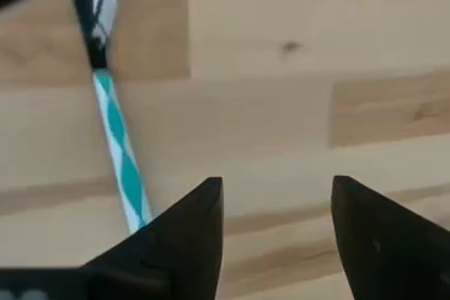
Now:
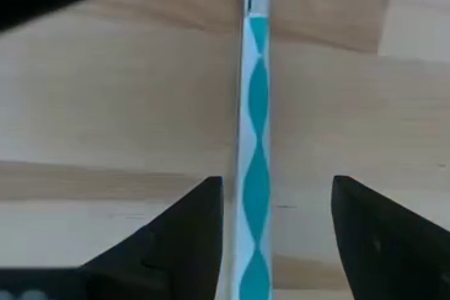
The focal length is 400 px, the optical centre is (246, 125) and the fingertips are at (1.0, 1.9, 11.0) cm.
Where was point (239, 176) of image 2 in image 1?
[117, 174]
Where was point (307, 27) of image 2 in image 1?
[138, 71]
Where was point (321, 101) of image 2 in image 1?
[160, 116]
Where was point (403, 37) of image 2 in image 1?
[206, 65]
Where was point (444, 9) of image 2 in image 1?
[227, 42]
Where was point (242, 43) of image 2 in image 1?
[95, 90]
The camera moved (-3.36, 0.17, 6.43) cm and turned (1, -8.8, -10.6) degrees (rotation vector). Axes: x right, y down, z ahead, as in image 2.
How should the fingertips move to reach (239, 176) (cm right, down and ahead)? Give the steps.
Same point in image 1: (117, 174)
Lens distortion: small
Corrected for the turn = (117, 174) rotated by (-1, 8.8, 10.6) degrees = (175, 161)
Parallax in x = 175 − 239 = -64 px
Pixels from centre = 175 − 246 = -71 px
Depth = (focal length × move right − pixels from centre × move ahead) / parallax = (400 × (-3.36) − (-71) × 6.43) / (-64) = (-1344 − (-456.53)) / (-64) = -887.47 / (-64) = 13.9 cm
Right of the camera = (x − centre x) × depth / focal length = (239 − 246) × 13.9 / 400 = -0.2 cm
Down from the camera = (y − centre y) × depth / focal length = (176 − 125) × 13.9 / 400 = 1.8 cm
Offset = (right, down, depth) − fingertips = (-0.2, 1.8, 13.9) − (1.0, 1.9, 11.0) = (-1.2, -0.1, 2.9) cm
Between the fingers? no
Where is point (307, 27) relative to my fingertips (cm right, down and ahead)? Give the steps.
Same point in image 1: (138, 71)
Lens distortion: small
Corrected for the turn = (138, 71) rotated by (-1, 8.8, 10.6) degrees = (212, 67)
Parallax in x = 212 − 307 = -95 px
Pixels from centre = 212 − 246 = -34 px
Depth = (focal length × move right − pixels from centre × move ahead) / parallax = (400 × (-3.36) − (-34) × 6.43) / (-95) = (-1344 − (-218.62)) / (-95) = -1125.38 / (-95) = 11.8 cm
Right of the camera = (x − centre x) × depth / focal length = (307 − 246) × 11.8 / 400 = 1.8 cm
Down from the camera = (y − centre y) × depth / focal length = (27 − 125) × 11.8 / 400 = -2.9 cm
Offset = (right, down, depth) − fingertips = (1.8, -2.9, 11.8) − (1.0, 1.9, 11.0) = (0.8, -4.8, 0.8) cm
Between the fingers? no
